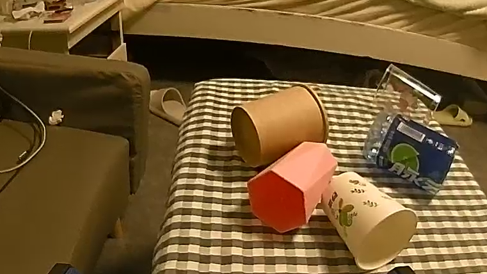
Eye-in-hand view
How wide must the gripper open to fit around the pink hexagonal cup seen at [287, 188]? Answer in millimetres.
around 59 millimetres
How far away from the viewer does the paper cup seen at [372, 223] sit? Answer in millimetres.
around 323 millimetres
